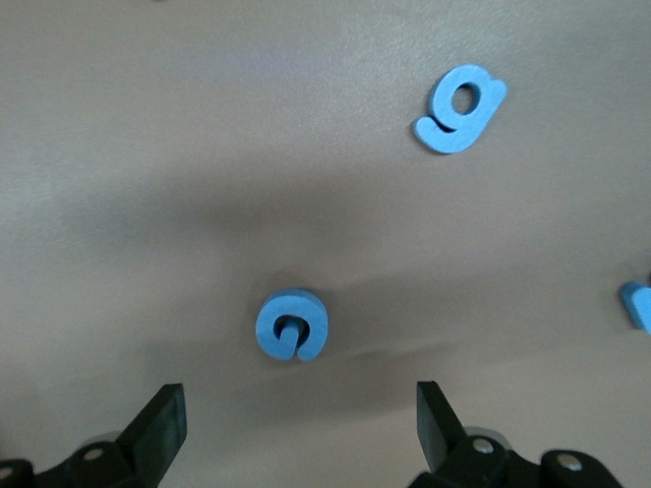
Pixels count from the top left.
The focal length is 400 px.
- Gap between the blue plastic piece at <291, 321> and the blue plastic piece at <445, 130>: 77 mm
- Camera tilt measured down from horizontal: 75 degrees
